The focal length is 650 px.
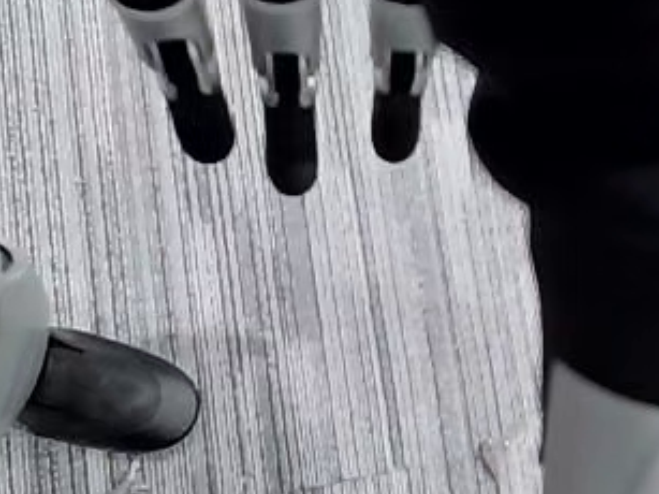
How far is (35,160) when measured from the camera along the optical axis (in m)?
0.448

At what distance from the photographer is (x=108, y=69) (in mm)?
483

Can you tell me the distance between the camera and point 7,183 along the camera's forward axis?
0.438 m

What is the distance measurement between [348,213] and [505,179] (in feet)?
1.529

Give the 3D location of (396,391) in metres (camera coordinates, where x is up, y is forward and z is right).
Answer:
(-0.115, 0.503, 0.053)

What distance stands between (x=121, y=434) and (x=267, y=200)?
20.2 centimetres

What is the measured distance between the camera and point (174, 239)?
0.471 m

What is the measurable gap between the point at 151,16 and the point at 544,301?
9.7 centimetres

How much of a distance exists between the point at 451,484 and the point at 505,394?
0.091m

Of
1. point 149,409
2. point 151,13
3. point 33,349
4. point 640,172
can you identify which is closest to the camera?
point 640,172

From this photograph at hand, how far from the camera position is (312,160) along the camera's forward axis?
0.176 m

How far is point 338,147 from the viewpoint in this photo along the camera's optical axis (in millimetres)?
538

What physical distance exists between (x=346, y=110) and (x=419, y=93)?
0.384 metres

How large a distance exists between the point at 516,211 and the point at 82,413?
399mm

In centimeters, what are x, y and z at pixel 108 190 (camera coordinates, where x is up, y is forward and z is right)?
(3.9, 46.2, -15.4)

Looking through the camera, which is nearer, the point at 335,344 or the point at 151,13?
the point at 151,13

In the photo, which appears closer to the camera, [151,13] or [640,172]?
[640,172]

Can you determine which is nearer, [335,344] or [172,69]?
[172,69]

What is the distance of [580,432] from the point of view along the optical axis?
63 millimetres

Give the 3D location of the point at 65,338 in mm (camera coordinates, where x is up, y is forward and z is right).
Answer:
(-56, 395, -160)

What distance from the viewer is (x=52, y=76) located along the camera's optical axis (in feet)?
1.531

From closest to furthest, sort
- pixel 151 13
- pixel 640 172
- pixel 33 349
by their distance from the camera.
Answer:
pixel 640 172 → pixel 151 13 → pixel 33 349

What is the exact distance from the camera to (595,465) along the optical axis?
0.063m
